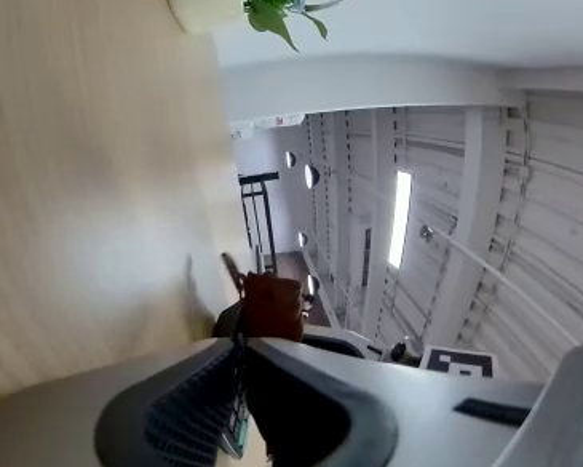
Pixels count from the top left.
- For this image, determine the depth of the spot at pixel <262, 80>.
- 105.5 centimeters
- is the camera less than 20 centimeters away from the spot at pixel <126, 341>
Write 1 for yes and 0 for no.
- 1
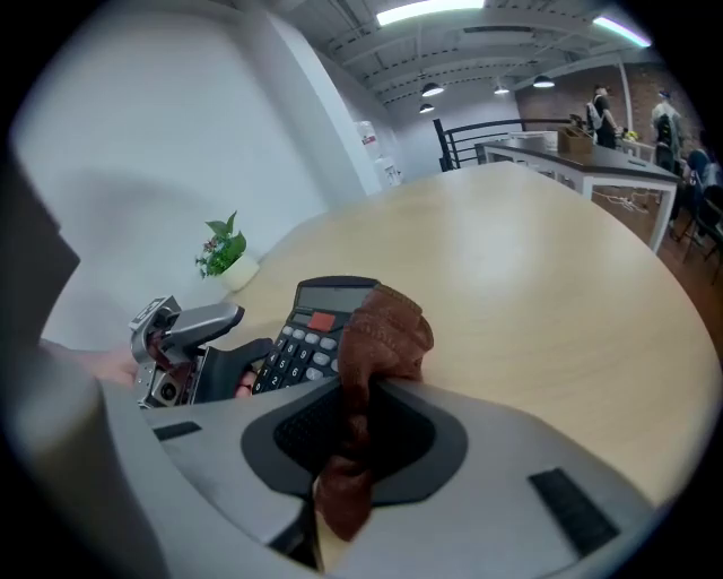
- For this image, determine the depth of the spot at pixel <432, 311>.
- 15.0 centimeters
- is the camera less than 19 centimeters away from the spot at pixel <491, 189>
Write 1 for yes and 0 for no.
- 0
